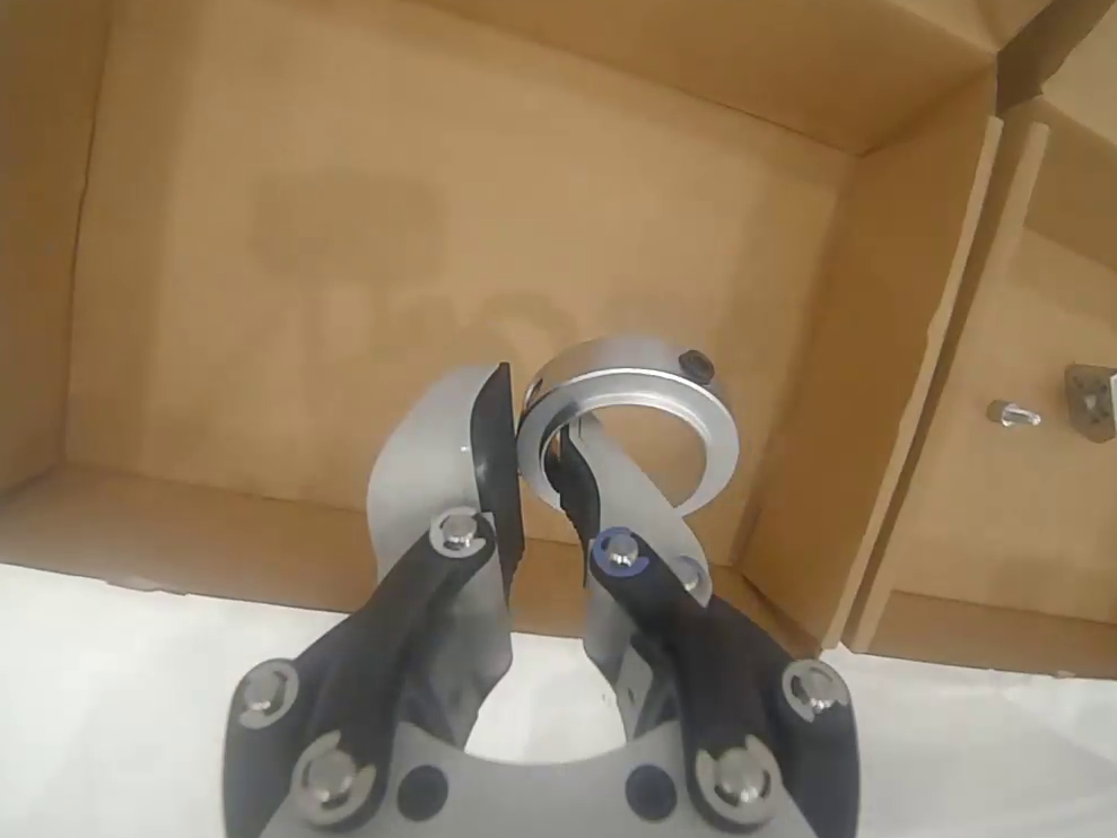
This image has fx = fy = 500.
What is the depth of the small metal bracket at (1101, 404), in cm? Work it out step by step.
Actual size ≈ 4.3 cm
Edges: (1082, 364), (1116, 435)
Apparent size = √((1116 − 1082)² + (435 − 364)²) = 79 px
Depth = focal length × actual size / apparent size = 500 × 4.3 / 79 = 27.2 cm
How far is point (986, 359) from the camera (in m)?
0.280
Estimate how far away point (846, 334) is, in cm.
23.4
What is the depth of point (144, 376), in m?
0.206
